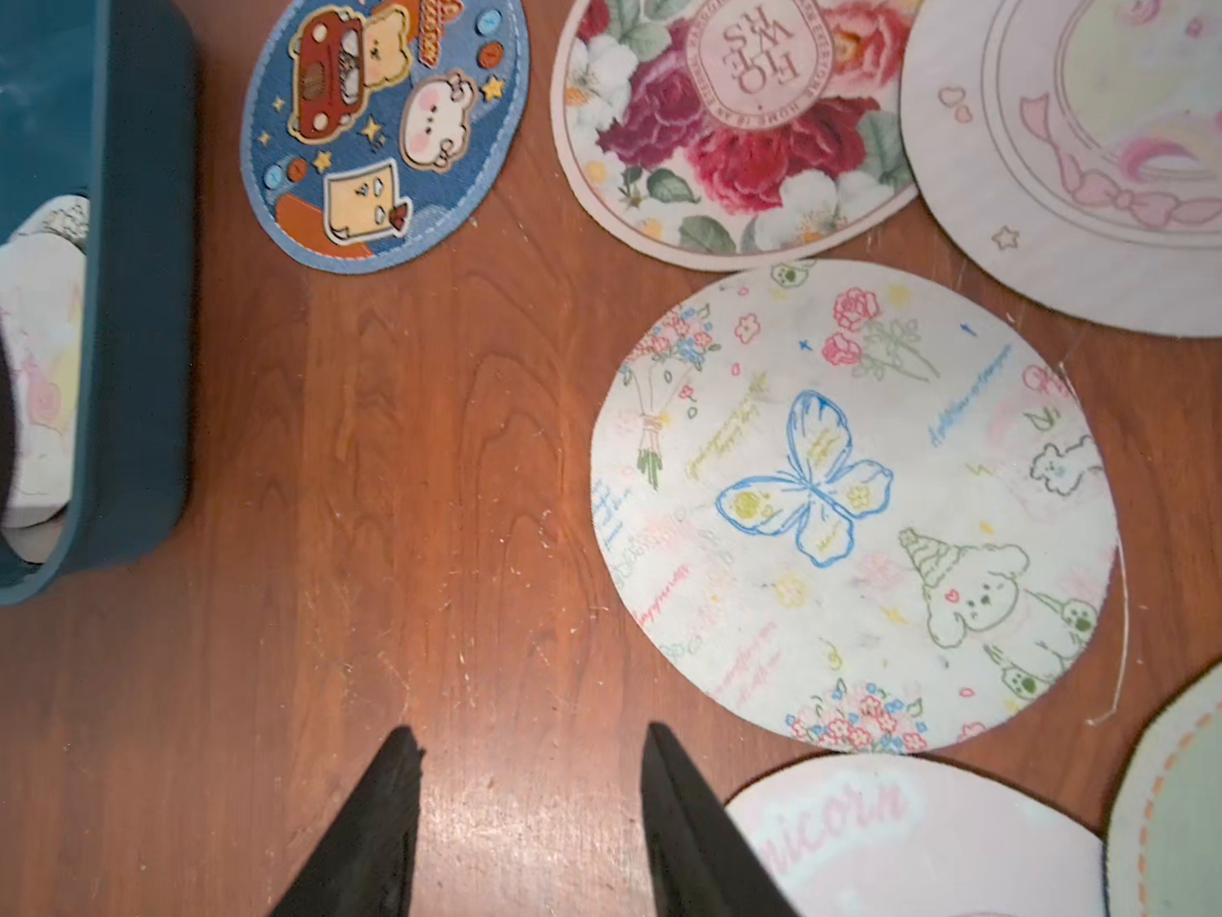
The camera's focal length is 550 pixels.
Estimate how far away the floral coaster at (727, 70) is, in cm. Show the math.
True span ≈ 14.6 cm
Edge pixels: (552, 117), (898, 117)
Span in the image = 898 - 552 = 346 px
Distance = focal length * true span / span in the image = 550 * 14.6 / 346 = 23.2 cm
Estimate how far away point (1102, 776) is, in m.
0.183
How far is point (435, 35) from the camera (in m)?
0.291
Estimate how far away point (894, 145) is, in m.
0.217
